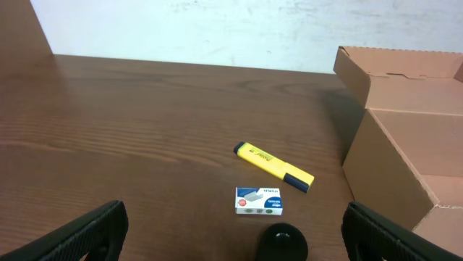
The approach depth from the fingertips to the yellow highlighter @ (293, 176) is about 7 inches.
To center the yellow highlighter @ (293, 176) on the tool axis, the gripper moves 3 inches right and 4 inches down.
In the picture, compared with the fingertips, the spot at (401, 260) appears lower.
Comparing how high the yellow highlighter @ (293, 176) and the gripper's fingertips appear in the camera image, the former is higher.
